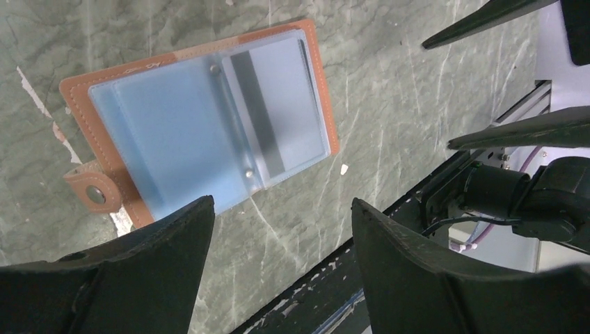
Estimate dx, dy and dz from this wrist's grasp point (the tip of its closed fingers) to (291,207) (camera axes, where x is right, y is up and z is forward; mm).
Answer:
(4, -14, 98)

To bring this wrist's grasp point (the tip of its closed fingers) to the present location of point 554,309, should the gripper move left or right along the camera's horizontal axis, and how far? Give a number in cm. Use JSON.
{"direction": "right", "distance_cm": 3.9}

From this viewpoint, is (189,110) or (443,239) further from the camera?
(443,239)

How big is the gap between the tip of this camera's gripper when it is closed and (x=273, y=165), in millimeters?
68

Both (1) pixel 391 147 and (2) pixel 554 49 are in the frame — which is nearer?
(1) pixel 391 147

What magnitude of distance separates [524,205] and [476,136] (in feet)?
0.741

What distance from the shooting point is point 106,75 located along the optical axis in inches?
6.06

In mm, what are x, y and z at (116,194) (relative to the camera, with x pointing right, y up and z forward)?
(-78, -11, 131)

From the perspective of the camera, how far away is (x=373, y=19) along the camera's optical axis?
0.839ft

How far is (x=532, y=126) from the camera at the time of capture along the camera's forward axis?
0.478 ft

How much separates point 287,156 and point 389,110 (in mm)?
132

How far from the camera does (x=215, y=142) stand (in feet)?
0.615

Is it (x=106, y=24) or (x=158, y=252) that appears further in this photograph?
(x=106, y=24)

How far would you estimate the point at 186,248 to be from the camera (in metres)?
0.112

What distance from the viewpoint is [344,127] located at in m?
0.263

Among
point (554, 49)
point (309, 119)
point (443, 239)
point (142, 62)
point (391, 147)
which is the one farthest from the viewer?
point (554, 49)

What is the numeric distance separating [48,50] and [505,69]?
1.653 feet

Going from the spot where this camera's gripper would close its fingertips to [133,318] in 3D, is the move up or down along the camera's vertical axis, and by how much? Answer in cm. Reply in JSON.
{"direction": "down", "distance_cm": 2.0}

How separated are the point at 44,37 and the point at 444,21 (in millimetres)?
339

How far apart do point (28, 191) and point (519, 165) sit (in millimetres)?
623

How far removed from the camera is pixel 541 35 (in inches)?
18.31

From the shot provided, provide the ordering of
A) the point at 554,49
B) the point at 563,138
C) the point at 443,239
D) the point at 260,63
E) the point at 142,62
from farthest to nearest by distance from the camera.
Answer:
the point at 554,49 → the point at 443,239 → the point at 260,63 → the point at 142,62 → the point at 563,138

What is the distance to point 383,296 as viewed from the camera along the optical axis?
0.317ft

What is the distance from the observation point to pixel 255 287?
0.243m

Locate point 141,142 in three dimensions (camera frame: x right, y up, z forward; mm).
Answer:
(-82, 14, 161)

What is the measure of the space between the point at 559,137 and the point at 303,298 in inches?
8.87

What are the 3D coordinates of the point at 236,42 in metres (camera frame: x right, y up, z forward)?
(-0.037, 0.081, 0.191)
